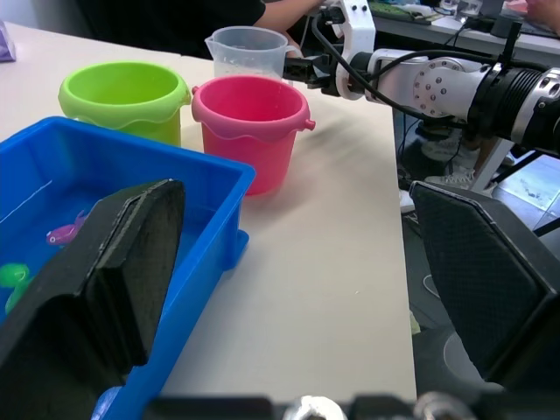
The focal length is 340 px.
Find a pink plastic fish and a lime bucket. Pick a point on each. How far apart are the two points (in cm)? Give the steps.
Pink plastic fish: pixel (63, 235), depth: about 27.2 cm
Lime bucket: pixel (88, 92), depth: about 35.4 cm
Gap across the image: about 14.6 cm
Depth gap = 35.4 - 27.2 = 8.2 cm
Straight-line distance = sqrt(gap across the image^2 + depth gap^2) = sqrt(14.6^2 + 8.2^2) = 16.7 cm
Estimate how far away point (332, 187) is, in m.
0.387
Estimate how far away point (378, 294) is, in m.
0.288
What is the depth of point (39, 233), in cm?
28.0
